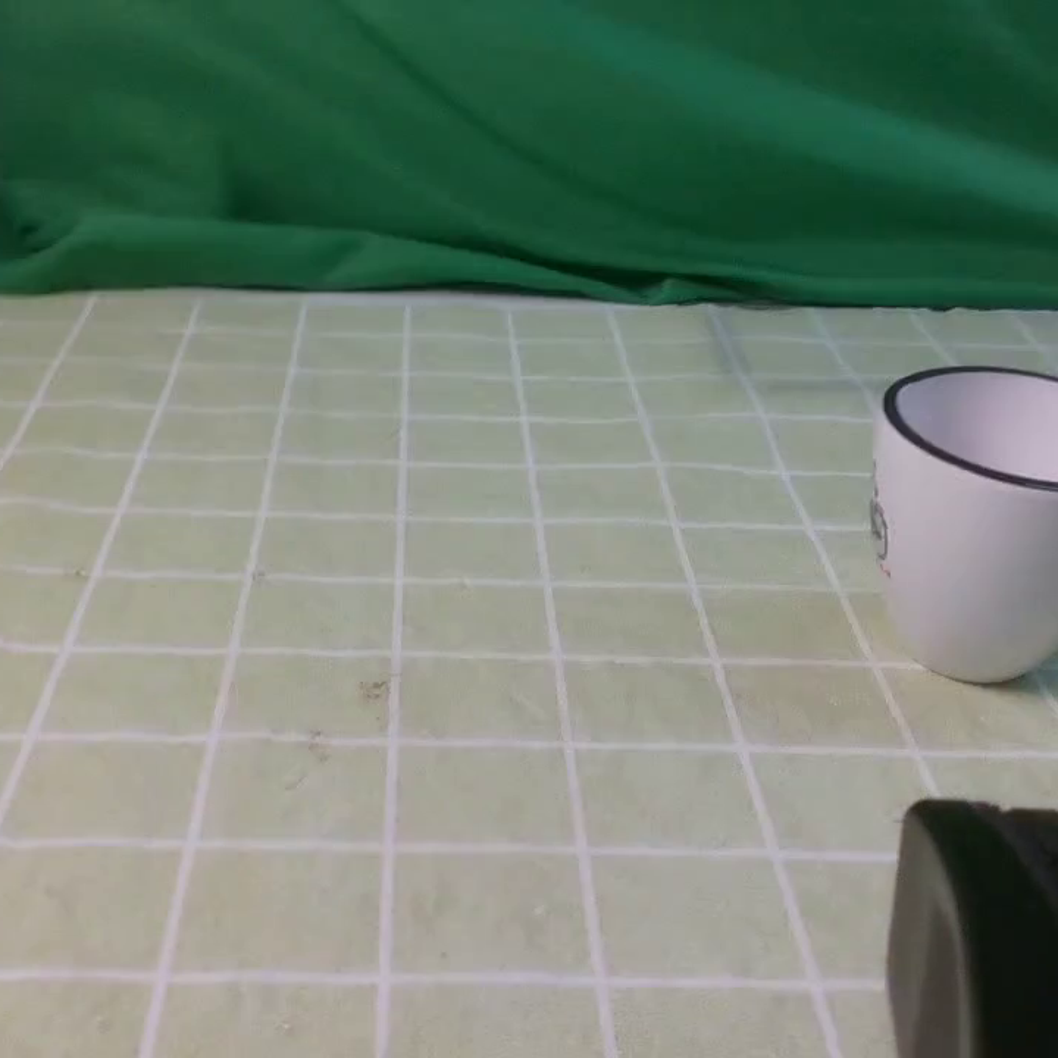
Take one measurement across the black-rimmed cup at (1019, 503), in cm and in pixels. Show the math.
Real span ≈ 9.2 cm
Edges: (1003, 681), (1031, 372)
Span in the image = √((1031 − 1003)² + (681 − 372)²) = 310 px
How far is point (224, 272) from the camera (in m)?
0.61
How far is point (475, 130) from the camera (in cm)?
60.8
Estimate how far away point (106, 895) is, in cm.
30.5
